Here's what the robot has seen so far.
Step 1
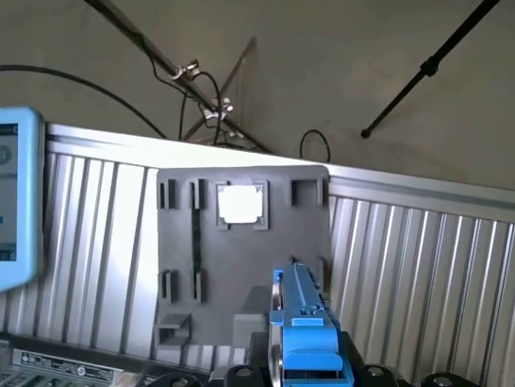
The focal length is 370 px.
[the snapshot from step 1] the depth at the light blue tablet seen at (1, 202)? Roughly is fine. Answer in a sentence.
The depth is 0.45 m.
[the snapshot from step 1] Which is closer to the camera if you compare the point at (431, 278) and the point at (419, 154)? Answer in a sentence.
The point at (431, 278) is closest.
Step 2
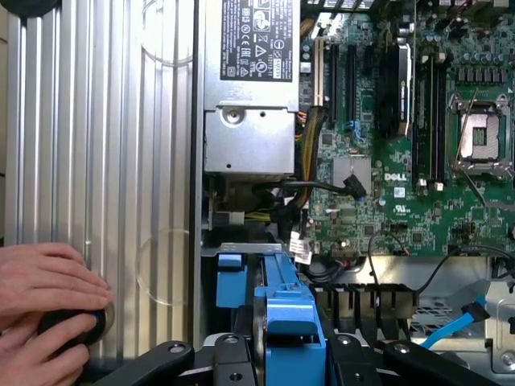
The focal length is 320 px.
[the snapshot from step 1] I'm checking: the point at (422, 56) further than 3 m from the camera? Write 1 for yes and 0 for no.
0
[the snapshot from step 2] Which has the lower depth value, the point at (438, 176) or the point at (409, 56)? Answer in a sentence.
It's the point at (409, 56).
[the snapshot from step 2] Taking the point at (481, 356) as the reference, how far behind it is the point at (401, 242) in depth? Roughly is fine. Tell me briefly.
About 0.08 m further away.
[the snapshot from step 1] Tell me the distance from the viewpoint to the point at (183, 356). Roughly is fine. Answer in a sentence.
It's 0.46 m away.
